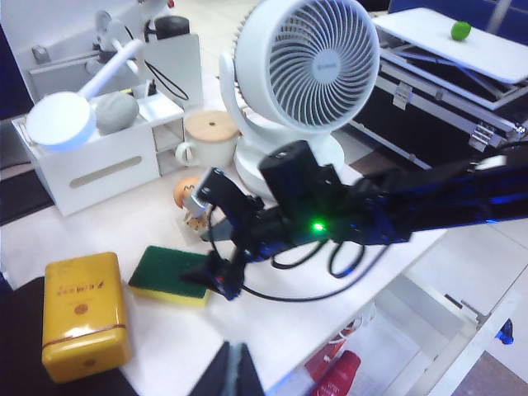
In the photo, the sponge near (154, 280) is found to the left of the gripper.
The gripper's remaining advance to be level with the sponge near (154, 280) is 323 mm.
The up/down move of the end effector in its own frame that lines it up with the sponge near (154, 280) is 261 mm down.
